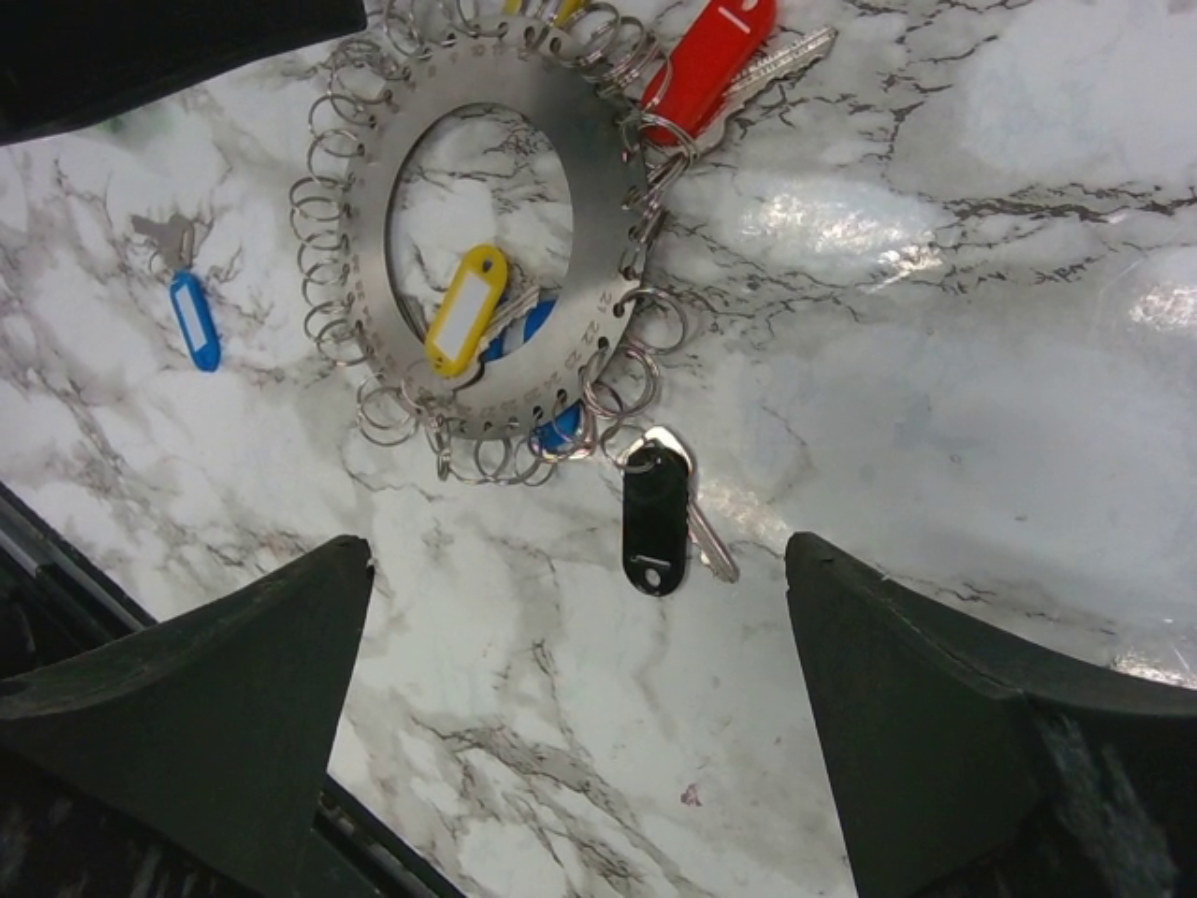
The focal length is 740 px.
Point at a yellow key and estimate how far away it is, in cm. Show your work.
Location: (459, 326)
Endpoints: (437, 374), (496, 248)
Apparent size = √((496 − 437)² + (374 − 248)²) = 139 px
Actual size ≈ 4.9 cm
Distance = focal length × actual size ÷ apparent size = 740 × 4.9 ÷ 139 = 26.1 cm
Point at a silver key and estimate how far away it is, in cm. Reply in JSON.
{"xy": [795, 57], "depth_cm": 19.3}
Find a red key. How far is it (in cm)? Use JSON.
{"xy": [730, 28], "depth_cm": 19.8}
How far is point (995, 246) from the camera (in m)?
0.177
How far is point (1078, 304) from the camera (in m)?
0.170
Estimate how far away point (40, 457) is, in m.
0.456
